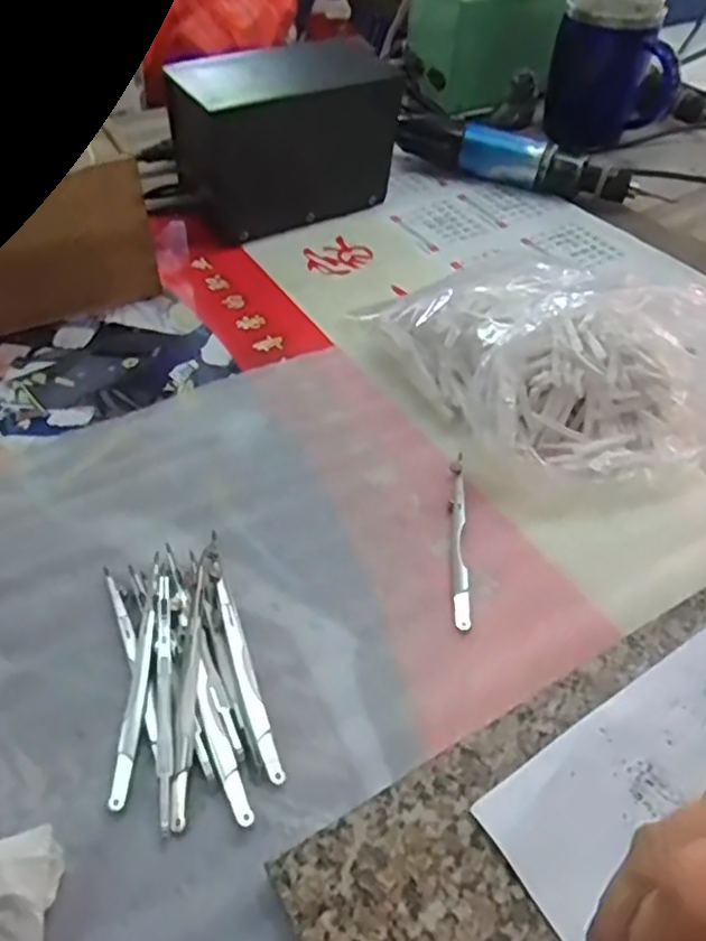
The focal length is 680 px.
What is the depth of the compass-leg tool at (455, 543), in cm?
34.1
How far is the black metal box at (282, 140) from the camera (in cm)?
53.7
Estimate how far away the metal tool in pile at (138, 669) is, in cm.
28.6
